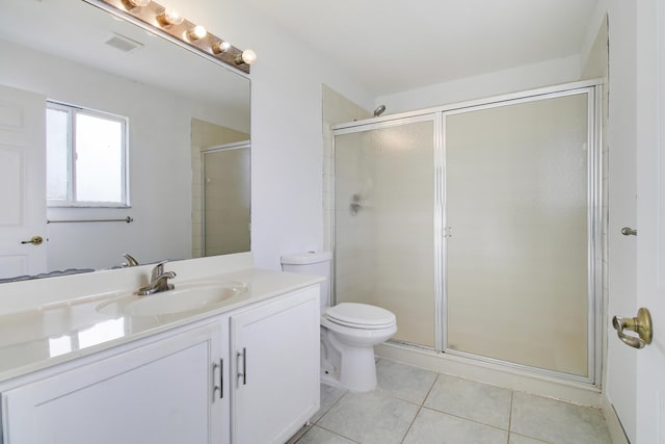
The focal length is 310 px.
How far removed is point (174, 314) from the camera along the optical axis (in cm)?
99

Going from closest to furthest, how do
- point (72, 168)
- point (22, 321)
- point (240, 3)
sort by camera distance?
point (22, 321), point (72, 168), point (240, 3)

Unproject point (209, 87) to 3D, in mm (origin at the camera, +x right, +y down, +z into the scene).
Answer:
(-663, -721, 1675)

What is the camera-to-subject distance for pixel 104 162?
1275 millimetres

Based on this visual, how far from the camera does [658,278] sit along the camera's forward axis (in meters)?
0.57

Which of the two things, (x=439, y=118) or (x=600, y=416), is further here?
(x=439, y=118)

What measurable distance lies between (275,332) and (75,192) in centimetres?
94

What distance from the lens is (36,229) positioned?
1.10 metres

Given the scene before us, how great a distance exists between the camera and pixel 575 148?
1.86 meters

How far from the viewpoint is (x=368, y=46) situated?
2328 millimetres

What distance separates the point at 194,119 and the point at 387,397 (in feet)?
6.34

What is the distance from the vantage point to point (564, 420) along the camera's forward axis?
1665 mm

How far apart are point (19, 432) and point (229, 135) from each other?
57.0 inches

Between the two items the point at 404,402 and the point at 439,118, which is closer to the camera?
the point at 404,402

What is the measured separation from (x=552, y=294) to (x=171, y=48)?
2530mm

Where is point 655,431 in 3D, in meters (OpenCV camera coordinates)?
(0.59, 0.38, 0.56)

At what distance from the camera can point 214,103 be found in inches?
67.0

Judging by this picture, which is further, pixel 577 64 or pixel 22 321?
pixel 577 64

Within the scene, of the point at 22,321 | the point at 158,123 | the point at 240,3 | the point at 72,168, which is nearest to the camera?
the point at 22,321

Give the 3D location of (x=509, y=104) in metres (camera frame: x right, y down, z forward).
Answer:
(1.16, -0.77, 2.04)

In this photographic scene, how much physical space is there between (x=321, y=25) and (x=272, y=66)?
17.2 inches

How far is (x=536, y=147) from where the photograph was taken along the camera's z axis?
1.97 metres

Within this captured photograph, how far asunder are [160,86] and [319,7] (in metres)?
1.07
